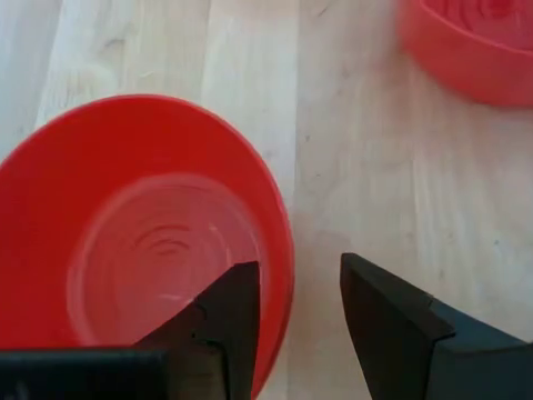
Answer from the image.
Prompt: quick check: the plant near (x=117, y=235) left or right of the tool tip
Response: left

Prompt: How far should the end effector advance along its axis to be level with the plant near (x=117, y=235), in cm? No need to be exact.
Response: 4 centimeters

